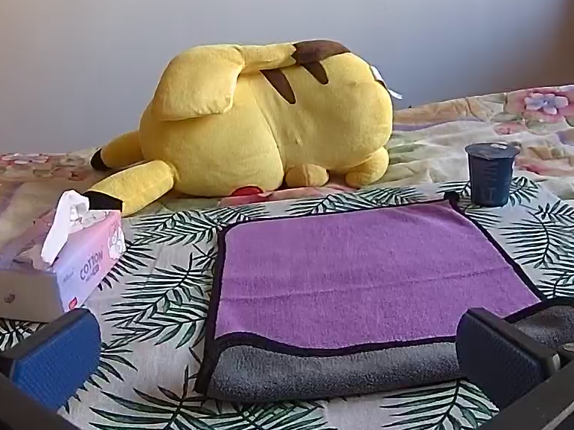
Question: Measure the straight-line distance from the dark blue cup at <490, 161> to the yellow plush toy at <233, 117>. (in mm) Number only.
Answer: 348

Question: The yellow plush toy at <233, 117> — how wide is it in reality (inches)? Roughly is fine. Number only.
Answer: 8

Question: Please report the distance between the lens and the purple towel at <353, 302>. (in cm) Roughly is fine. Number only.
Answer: 45

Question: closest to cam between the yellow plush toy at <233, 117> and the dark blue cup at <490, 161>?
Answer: dark blue cup

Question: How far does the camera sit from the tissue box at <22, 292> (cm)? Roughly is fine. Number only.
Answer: 45

